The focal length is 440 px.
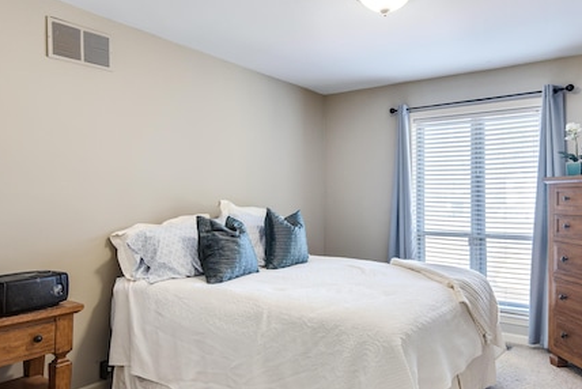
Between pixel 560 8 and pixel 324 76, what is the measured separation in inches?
84.1

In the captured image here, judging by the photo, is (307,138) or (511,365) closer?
(511,365)

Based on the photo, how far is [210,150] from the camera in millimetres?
3701

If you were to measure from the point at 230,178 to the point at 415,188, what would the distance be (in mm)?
1815

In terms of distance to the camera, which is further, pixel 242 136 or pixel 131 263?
pixel 242 136

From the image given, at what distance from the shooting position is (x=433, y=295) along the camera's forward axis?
2.17 m

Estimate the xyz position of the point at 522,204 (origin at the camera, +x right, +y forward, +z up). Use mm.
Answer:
(2039, 3650, -86)

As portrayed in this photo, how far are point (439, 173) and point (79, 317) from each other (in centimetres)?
321

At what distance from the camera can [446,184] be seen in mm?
4126

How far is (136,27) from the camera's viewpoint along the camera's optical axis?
3240 mm

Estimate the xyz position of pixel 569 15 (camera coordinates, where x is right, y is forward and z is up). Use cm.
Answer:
(177, 268, 114)

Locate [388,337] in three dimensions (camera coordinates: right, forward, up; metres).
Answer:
(0.38, 1.66, -0.56)

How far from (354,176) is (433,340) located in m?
2.96

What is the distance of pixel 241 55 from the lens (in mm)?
3709

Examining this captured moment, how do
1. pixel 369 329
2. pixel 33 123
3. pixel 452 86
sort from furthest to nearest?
1. pixel 452 86
2. pixel 33 123
3. pixel 369 329

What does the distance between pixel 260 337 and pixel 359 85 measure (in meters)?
3.17

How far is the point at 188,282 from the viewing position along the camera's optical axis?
266cm

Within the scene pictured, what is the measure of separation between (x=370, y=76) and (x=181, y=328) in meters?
2.93

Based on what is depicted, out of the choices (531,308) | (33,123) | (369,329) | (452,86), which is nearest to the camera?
(369,329)

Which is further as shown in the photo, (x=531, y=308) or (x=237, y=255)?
(x=531, y=308)

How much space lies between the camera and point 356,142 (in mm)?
4707

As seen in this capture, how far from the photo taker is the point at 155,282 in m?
2.71

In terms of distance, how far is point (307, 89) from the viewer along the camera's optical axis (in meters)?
4.74
